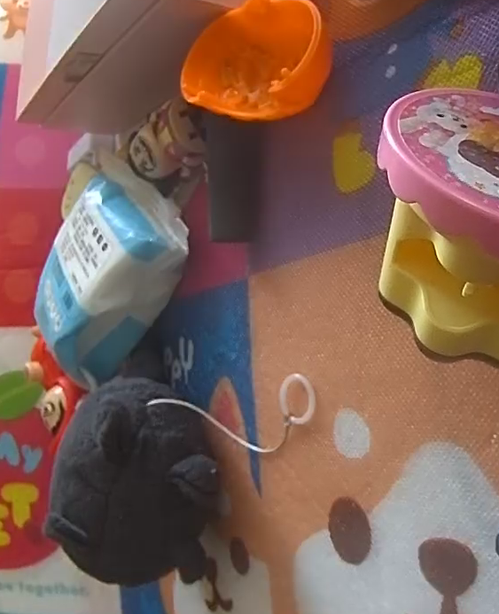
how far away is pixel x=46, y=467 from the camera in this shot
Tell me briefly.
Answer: Depth: 0.428 meters.
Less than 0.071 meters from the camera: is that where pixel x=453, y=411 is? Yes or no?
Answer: No.
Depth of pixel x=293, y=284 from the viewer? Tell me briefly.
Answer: Pixel x=293, y=284 sits about 0.235 meters away.
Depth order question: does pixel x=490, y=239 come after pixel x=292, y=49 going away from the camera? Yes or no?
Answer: No.
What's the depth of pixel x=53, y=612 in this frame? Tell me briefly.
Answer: Roughly 0.411 meters.
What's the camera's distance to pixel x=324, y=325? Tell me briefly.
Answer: Depth: 0.219 meters.
